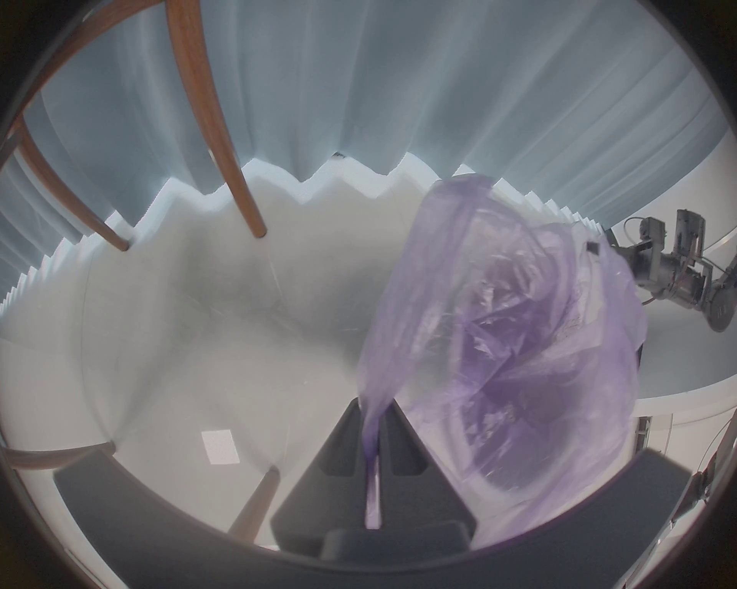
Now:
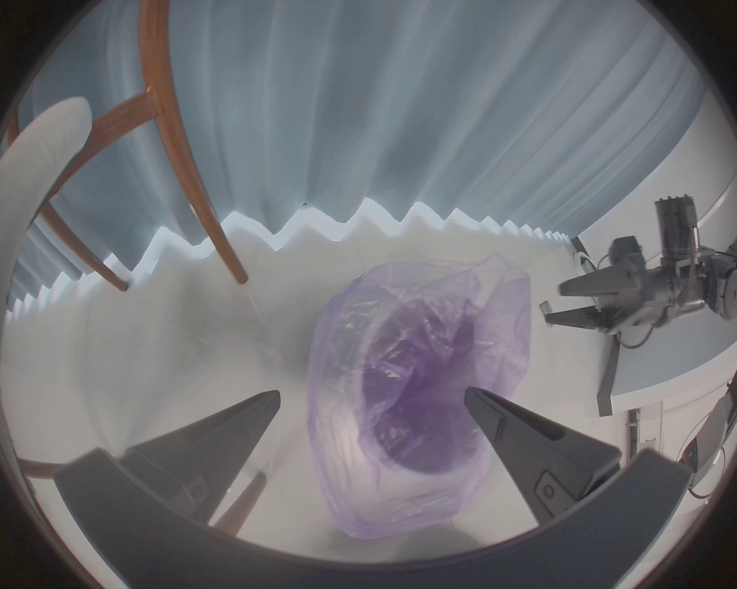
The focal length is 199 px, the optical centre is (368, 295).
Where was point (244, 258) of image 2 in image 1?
[264, 211]
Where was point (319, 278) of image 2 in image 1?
[353, 236]
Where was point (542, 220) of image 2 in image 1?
[582, 204]
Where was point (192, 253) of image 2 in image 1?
[203, 205]
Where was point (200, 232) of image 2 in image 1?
[215, 178]
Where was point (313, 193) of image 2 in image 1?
[350, 138]
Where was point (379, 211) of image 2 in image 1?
[422, 169]
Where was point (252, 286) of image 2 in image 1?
[271, 241]
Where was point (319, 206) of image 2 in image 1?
[355, 155]
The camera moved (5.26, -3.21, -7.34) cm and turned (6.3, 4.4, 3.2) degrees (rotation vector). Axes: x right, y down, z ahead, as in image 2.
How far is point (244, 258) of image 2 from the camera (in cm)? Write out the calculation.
In image 1: (264, 211)
Lens distortion: too large to triangulate
Depth ≈ 44.3 cm
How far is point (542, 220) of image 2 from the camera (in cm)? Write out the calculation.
In image 1: (582, 204)
Lens distortion: too large to triangulate
Depth ≈ 87.1 cm
